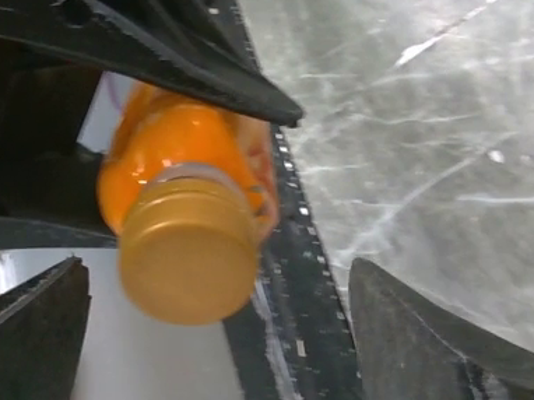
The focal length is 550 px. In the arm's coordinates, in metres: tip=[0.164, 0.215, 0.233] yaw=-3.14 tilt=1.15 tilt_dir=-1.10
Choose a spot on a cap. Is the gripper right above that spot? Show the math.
Cap: pixel (189, 242)
Going straight down, the gripper lands at: (218, 269)
Gap right in the image ≈ 0.000 m
Gap up in the image ≈ 0.008 m
Image right, in the arm's axes = (cos(yaw), sin(yaw)) = (cos(-3.14), sin(-3.14)) = (-1.000, -0.002)
Image up, in the arm's axes = (-sin(yaw), cos(yaw)) = (0.002, -1.000)
Move = gap right × image right + gap up × image up = 0.000 × (-1.000, -0.002) + 0.008 × (0.002, -1.000) = (0.000, -0.008) m
Target = tip + move = (0.164, 0.215) + (0.000, -0.008) = (0.164, 0.207) m
Distance to move = √(0.000² + (-0.008)²) = 0.008 m
Lined up (within 0.02 m)? 0.008 < 0.02, so yes
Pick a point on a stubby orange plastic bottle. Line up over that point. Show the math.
Stubby orange plastic bottle: pixel (186, 183)
Going straight down, the gripper lands at: (218, 269)
Gap right in the image ≈ -0.006 m
Gap up in the image ≈ 0.024 m
Image right, in the arm's axes = (cos(yaw), sin(yaw)) = (cos(-3.14), sin(-3.14)) = (-1.000, -0.002)
Image up, in the arm's axes = (-sin(yaw), cos(yaw)) = (0.002, -1.000)
Move = gap right × image right + gap up × image up = -0.006 × (-1.000, -0.002) + 0.024 × (0.002, -1.000) = (0.006, -0.024) m
Target = tip + move = (0.164, 0.215) + (0.006, -0.024) = (0.170, 0.191) m
Distance to move = √(0.006² + (-0.024)²) = 0.025 m
Already lined up (within 0.02 m)? 0.025 ≥ 0.02, so no
